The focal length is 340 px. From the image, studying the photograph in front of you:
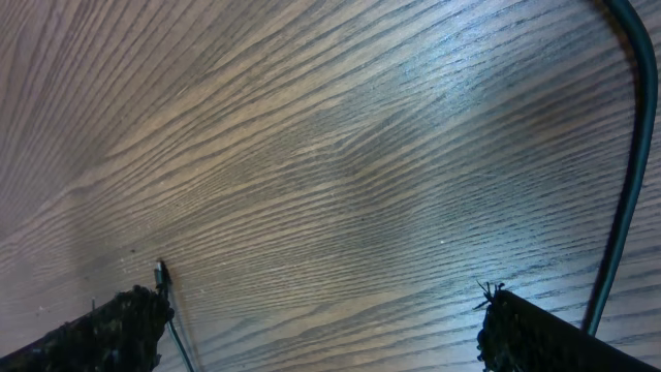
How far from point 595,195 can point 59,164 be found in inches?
15.61

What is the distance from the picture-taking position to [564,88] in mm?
131

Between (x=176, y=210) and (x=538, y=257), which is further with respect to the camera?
(x=176, y=210)

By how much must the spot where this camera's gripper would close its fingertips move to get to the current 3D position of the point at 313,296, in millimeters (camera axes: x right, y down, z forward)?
(-9, 39, 126)

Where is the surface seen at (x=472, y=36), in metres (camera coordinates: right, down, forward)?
(0.061, -0.062, 0.139)

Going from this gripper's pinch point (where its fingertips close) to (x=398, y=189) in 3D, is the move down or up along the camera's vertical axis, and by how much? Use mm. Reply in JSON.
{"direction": "up", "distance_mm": 32}

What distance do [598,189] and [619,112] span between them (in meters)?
0.031

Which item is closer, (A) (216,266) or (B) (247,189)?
(B) (247,189)

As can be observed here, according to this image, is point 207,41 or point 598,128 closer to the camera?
point 598,128

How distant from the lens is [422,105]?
15.6cm

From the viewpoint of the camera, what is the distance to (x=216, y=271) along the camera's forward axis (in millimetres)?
255

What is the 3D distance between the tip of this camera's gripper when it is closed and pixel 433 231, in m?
0.095

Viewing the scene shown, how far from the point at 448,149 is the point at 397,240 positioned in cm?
5.7

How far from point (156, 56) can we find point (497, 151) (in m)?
0.210

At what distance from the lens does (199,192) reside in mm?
237

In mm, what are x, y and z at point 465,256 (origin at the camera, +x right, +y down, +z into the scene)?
(69, 36, 169)

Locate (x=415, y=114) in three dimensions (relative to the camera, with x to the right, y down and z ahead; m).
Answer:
(0.042, -0.033, 0.158)

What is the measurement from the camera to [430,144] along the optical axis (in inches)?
6.29

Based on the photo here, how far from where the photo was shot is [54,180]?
0.319m

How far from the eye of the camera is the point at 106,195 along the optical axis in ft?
0.945

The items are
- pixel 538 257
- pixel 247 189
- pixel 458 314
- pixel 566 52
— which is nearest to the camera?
pixel 566 52

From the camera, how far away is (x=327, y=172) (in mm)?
188

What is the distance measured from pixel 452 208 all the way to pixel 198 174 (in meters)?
0.166

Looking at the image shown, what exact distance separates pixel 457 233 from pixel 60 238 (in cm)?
39.3

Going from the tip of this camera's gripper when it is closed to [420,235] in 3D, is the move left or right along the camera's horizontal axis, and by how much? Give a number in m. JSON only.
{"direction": "right", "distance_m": 0.049}

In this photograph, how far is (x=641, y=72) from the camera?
0.120 m

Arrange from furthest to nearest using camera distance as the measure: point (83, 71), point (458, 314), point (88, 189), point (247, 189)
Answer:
point (88, 189)
point (83, 71)
point (247, 189)
point (458, 314)
